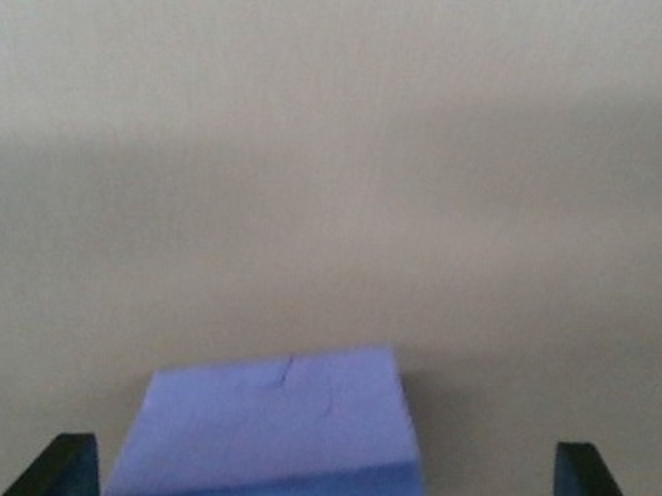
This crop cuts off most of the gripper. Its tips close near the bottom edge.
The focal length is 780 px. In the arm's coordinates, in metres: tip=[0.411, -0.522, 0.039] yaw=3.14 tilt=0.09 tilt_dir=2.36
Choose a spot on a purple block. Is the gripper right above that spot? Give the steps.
Purple block: at (265, 489)
Going straight down, the gripper lands at: (327, 479)
Offset right in the picture: about -0.011 m
Offset up in the picture: about 0.009 m
Picture right, in the arm's axes = (cos(yaw), sin(yaw)) = (cos(3.14), sin(3.14)) = (-1.000, 0.002)
Picture up, in the arm's axes = (-sin(yaw), cos(yaw)) = (-0.002, -1.000)
Move = offset right * picture right + offset up * picture up = -0.011 * (-1.000, 0.002) + 0.009 * (-0.002, -1.000) = (0.011, -0.009) m
New position = tip + move = (0.411, -0.522) + (0.011, -0.009) = (0.422, -0.531) m
Length of the move = sqrt(0.011^2 + (-0.009)^2) = 0.014 m
Lined up (within 0.02 m)? 0.014 < 0.02, so yes
